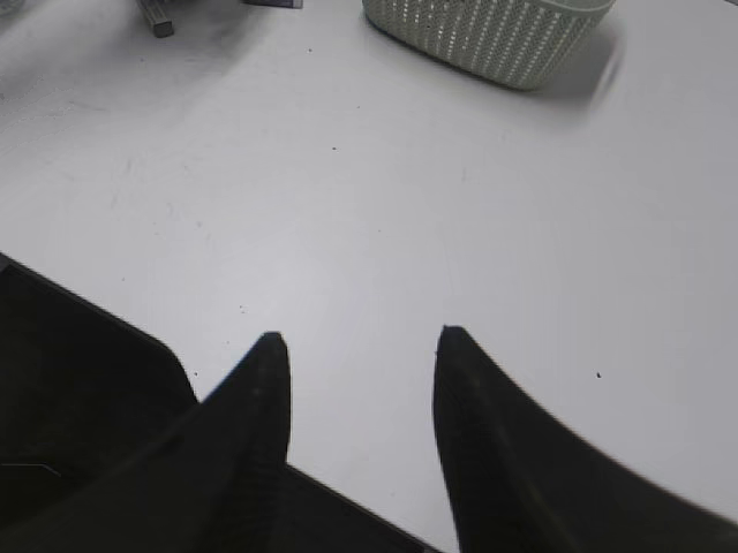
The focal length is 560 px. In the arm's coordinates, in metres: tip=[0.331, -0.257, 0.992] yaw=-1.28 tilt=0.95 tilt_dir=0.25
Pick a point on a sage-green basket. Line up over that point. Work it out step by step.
Sage-green basket: at (496, 33)
Spot straight below the gripper: (340, 500)
Error right in the picture ≈ 0.113 m
Error up in the picture ≈ 0.314 m
Picture right, in the arm's axes = (cos(yaw), sin(yaw)) = (cos(-1.28), sin(-1.28)) = (0.287, -0.958)
Picture up, in the arm's axes = (-sin(yaw), cos(yaw)) = (0.958, 0.287)
Move = error right × picture right + error up × picture up = 0.113 × (0.287, -0.958) + 0.314 × (0.958, 0.287) = (0.333, -0.018) m
New position = tip + move = (0.331, -0.257) + (0.333, -0.018) = (0.664, -0.275) m
Distance to move = √(0.333² + (-0.018)²) = 0.333 m
Lined up already (within 0.02 m)? 0.333 ≥ 0.02, so no
